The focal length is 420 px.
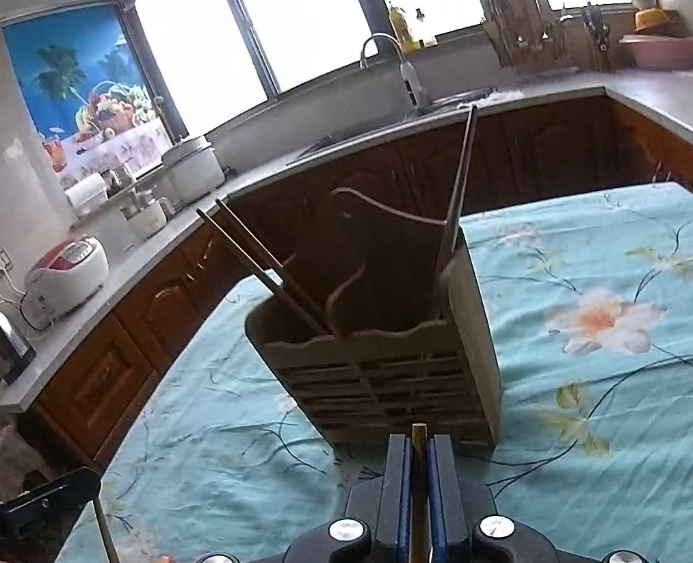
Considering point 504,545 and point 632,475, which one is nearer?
point 504,545

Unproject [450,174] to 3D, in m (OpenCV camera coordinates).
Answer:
(0.310, -0.335, 1.248)

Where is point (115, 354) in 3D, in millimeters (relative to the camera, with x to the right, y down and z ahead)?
(-642, 174, 1026)

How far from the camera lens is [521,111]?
1.08 meters

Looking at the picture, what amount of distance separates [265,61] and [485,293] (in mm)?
1894

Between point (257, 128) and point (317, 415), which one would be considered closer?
point (317, 415)

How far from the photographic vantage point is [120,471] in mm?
407

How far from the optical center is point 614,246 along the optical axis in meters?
0.38

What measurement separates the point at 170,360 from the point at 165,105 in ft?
5.22

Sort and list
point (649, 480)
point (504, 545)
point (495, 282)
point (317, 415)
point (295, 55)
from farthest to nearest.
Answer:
1. point (295, 55)
2. point (495, 282)
3. point (317, 415)
4. point (649, 480)
5. point (504, 545)

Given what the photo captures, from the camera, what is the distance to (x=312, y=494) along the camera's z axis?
281 millimetres

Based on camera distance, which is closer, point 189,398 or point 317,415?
point 317,415

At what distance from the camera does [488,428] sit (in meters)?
0.25

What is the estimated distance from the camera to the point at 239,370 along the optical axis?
479mm

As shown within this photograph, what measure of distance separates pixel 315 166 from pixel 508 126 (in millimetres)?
630

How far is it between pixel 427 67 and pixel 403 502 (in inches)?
69.04

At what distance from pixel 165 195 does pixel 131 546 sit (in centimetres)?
176.2

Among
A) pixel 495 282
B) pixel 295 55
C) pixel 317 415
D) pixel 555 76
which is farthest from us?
pixel 295 55

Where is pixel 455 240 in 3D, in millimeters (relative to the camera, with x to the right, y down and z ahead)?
(61, -24, 233)

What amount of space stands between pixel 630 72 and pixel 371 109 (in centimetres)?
104.9

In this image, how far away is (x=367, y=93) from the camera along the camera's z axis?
1684 mm

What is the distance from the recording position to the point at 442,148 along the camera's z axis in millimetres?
1214

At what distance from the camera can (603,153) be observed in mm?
1042
